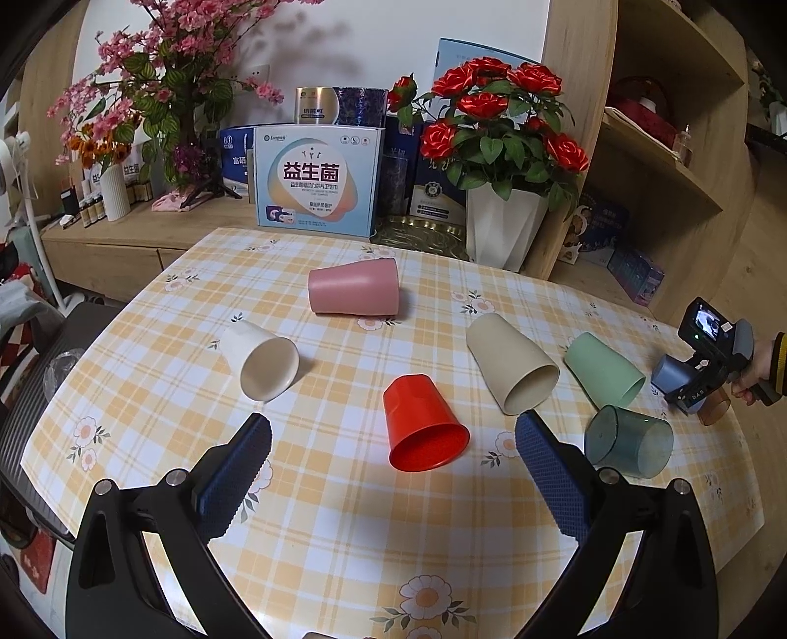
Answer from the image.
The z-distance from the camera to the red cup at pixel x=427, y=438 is 259 millimetres.
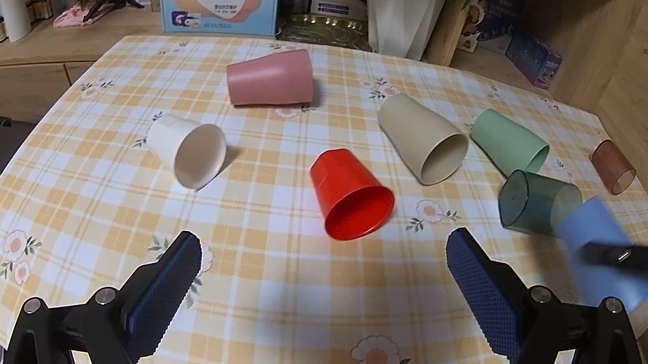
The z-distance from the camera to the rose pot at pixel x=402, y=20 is 538 millimetres.
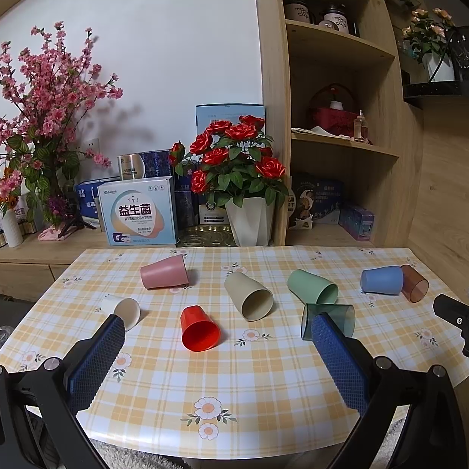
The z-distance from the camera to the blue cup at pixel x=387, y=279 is 450 millimetres.
